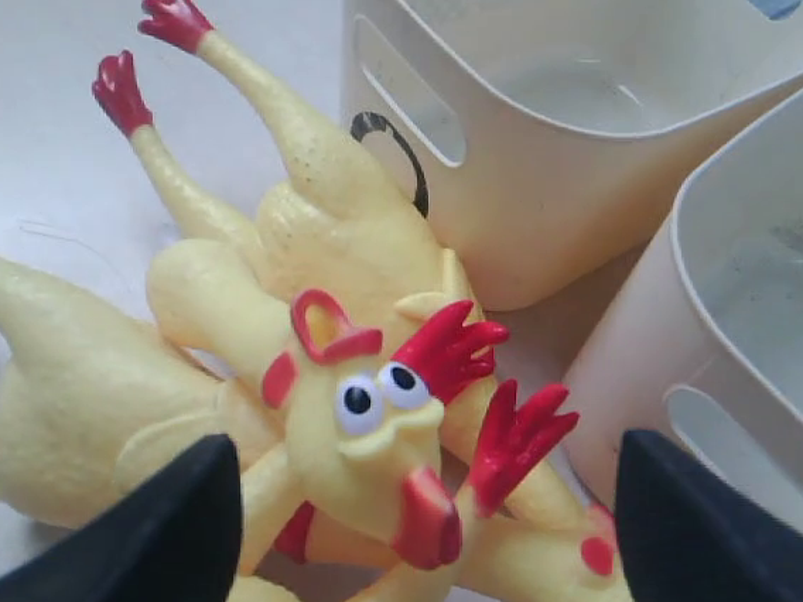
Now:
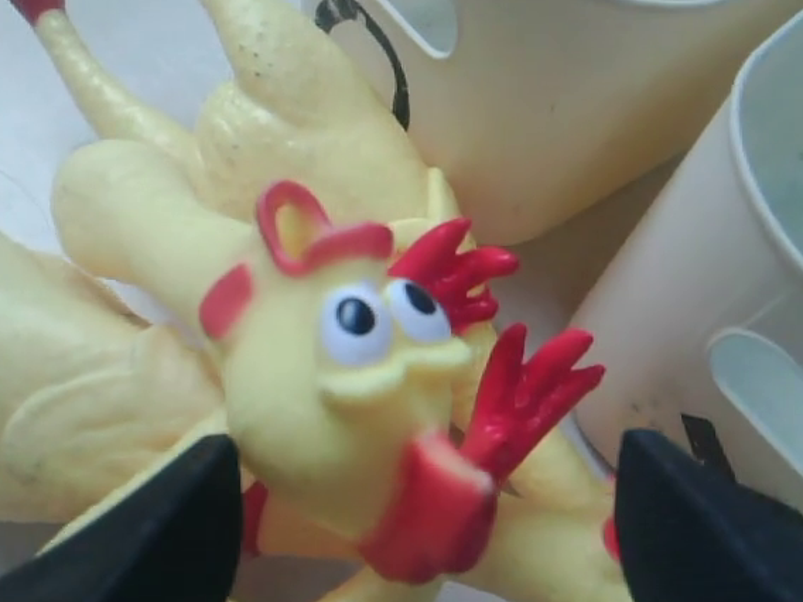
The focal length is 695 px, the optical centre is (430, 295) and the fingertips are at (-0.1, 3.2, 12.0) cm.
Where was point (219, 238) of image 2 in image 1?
[274, 320]
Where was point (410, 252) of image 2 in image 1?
[425, 327]
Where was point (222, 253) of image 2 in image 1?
[276, 333]
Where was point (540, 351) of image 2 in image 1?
[529, 400]
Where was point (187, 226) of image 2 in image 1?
[249, 311]
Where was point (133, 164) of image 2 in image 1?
[207, 261]
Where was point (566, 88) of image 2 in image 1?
[551, 193]
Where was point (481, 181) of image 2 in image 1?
[487, 257]
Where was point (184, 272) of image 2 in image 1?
[249, 348]
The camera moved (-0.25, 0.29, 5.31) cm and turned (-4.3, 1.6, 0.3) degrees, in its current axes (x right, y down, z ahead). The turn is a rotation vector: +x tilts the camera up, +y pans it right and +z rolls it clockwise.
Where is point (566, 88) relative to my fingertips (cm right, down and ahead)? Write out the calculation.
Match in image 1: (551, 193)
Lens distortion: small
Corrected for the turn = (551, 193) rotated by (4.3, -1.6, -0.3) degrees = (532, 139)
Shift in y = 139 - 88 = 51 px
Pixels from centre = 139 - 295 = -156 px
Depth = (focal length * move down - pixels from centre * move ahead) / shift = (695 * 0.29 - (-156) * 5.31) / 51 = (201.55 - (-828.36)) / 51 = 1029.91 / 51 = 20.2 cm
Right of the camera = (x - centre x) * depth / focal length = (566 - 430) * 20.2 / 695 = 4.0 cm
Down from the camera = (y - centre y) * depth / focal length = (88 - 295) * 20.2 / 695 = -6.0 cm
Offset = (right, down, depth) - fingertips = (4.0, -6.0, 20.2) - (-0.1, 3.2, 12.0) = (4.1, -9.2, 8.2) cm
Between the fingers? no
